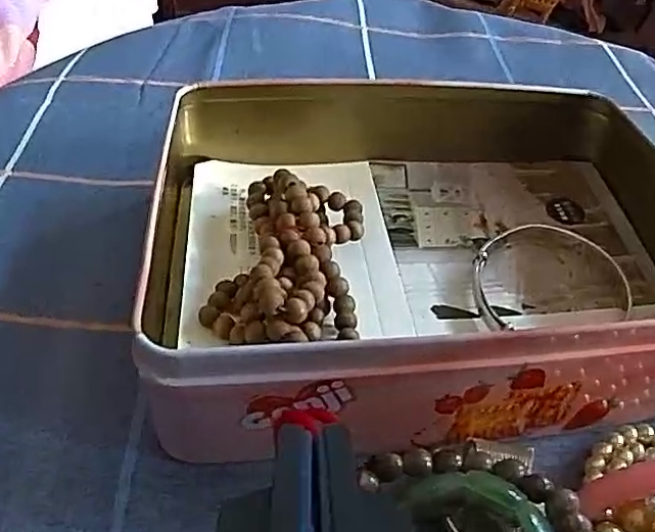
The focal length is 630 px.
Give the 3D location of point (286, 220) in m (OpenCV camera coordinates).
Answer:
(-0.014, -0.016, 0.223)

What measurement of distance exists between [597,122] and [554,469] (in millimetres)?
179

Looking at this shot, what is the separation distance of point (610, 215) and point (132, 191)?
0.218m

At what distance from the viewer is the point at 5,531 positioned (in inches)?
5.68

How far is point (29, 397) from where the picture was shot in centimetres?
18.2

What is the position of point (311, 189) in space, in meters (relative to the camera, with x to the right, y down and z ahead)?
(-0.006, -0.031, 0.251)

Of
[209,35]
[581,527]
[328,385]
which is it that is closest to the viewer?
[581,527]

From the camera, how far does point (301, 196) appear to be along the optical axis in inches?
9.00

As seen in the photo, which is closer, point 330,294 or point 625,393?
point 625,393

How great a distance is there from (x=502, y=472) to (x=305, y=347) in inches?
2.36

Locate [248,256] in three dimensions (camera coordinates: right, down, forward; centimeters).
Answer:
(-3.0, -0.4, 24.0)

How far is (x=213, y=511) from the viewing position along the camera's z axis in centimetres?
16.2

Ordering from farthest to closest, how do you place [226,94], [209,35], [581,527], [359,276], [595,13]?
[595,13], [209,35], [226,94], [359,276], [581,527]

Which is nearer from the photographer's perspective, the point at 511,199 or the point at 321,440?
the point at 321,440

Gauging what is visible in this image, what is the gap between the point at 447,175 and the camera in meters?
0.291

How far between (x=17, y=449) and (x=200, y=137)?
159mm

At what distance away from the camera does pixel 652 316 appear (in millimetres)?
226

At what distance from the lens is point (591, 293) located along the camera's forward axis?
235mm

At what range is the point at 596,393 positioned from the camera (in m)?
0.174

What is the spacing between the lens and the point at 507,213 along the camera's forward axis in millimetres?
273

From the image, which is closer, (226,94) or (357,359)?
(357,359)

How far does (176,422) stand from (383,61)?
0.958 feet

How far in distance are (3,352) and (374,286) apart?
13.6 cm
